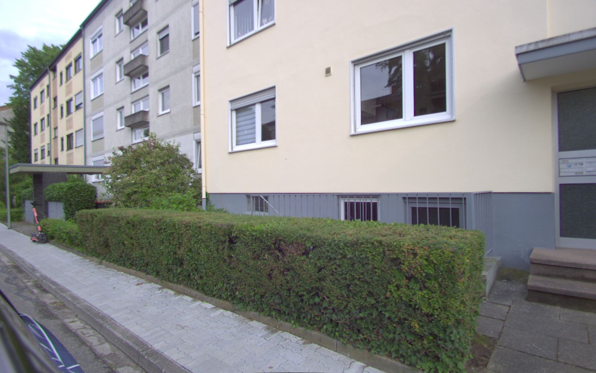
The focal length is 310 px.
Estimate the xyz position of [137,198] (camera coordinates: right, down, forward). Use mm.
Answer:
(-4287, 351, 8537)

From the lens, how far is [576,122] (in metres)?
3.94

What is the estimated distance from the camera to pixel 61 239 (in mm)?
7987

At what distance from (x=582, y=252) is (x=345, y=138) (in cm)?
372

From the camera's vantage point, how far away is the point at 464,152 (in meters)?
4.58

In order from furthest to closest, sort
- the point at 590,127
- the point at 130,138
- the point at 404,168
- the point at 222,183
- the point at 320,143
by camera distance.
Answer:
the point at 130,138 → the point at 222,183 → the point at 320,143 → the point at 404,168 → the point at 590,127

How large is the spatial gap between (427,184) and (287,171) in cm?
302

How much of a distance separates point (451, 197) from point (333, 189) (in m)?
2.36

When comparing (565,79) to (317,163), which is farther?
(317,163)

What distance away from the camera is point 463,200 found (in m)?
4.56

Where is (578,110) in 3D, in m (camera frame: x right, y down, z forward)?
(3.68, -0.93, 3.99)

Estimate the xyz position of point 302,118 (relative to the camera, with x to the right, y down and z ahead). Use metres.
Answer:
(0.20, -1.37, 6.59)

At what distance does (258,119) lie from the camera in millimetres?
7623

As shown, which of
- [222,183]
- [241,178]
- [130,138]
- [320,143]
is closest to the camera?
[320,143]

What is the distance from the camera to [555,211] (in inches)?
156

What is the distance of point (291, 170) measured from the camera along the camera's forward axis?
22.3 ft

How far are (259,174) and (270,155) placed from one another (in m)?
0.56

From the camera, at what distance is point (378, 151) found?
546 centimetres

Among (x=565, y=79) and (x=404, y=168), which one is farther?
(x=404, y=168)

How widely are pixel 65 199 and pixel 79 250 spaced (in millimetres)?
4375

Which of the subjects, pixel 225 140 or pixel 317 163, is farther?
pixel 225 140

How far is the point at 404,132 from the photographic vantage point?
17.0 ft

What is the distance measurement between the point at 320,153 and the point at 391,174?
157cm
